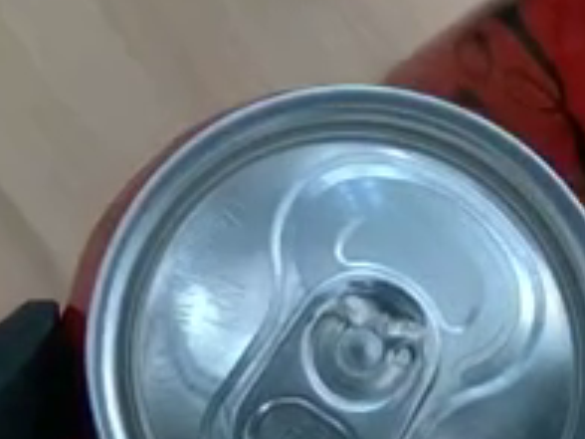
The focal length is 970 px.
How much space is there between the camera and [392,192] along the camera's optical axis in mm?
103

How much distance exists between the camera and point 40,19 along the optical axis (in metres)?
0.269

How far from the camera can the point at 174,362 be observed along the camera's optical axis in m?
0.096

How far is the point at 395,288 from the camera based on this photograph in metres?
0.100

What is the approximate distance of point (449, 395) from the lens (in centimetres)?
9.9

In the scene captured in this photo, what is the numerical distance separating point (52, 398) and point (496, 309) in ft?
0.150

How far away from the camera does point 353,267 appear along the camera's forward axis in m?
0.100

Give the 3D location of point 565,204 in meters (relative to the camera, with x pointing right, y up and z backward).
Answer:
(0.029, 0.002, -0.104)

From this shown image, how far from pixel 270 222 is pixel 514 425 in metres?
0.032

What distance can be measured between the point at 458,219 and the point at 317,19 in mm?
198

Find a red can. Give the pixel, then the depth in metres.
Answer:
[356, 380], 0.098 metres

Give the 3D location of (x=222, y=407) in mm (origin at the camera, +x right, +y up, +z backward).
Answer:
(-7, -18, -96)

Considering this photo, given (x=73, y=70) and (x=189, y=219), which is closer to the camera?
(x=189, y=219)

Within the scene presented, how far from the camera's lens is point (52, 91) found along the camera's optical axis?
267mm

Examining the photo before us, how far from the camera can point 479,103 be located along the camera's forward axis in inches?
8.46

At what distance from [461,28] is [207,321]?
15.6 cm

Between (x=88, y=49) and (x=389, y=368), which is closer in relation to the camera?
(x=389, y=368)
